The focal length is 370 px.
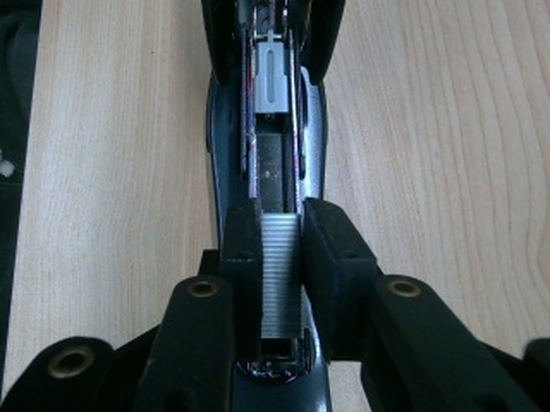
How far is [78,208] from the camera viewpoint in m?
0.161

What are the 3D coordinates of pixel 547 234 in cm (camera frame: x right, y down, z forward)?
(11.8, 1.2, 17.1)

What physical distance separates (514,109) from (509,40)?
1.49 inches

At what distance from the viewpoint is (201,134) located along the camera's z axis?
17.3cm

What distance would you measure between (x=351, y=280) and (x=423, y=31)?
0.544ft

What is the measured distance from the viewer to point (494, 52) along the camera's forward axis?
191mm

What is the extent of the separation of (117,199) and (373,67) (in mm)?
137

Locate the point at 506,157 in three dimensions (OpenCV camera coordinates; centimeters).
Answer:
(10.5, -2.2, 17.8)

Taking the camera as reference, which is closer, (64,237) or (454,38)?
(64,237)

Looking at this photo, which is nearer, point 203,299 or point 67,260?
point 203,299

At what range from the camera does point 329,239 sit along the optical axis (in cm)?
8.4

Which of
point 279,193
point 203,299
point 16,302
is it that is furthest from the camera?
point 16,302

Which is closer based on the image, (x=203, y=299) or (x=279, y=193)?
(x=203, y=299)

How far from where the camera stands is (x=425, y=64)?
0.616 feet

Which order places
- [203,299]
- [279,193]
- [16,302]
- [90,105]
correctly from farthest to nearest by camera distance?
[90,105] → [16,302] → [279,193] → [203,299]

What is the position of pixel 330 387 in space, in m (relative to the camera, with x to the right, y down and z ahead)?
(0.022, 0.073, 0.150)

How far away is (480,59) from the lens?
190 mm

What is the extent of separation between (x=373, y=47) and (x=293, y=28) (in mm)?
65

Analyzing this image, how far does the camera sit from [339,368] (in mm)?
153

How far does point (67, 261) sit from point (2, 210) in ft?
0.413

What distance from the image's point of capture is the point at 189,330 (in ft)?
0.195

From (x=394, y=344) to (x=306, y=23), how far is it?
0.121 m

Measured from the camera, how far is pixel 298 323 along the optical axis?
101 millimetres
